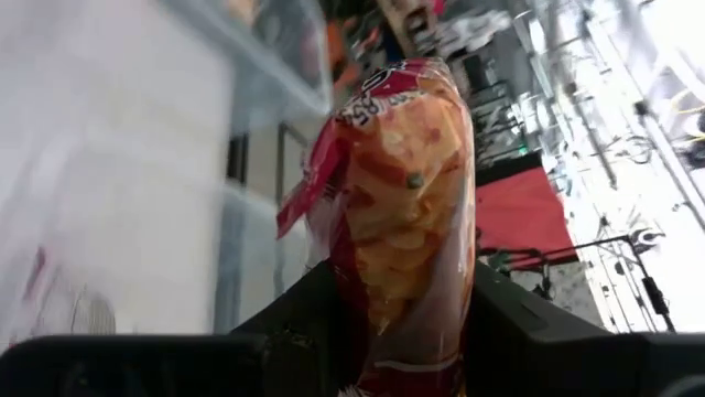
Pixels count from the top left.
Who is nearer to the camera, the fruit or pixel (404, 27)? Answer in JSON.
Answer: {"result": null}
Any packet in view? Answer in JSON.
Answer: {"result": true}
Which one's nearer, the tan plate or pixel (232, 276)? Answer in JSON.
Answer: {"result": null}
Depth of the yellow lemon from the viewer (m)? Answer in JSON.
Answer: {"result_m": null}
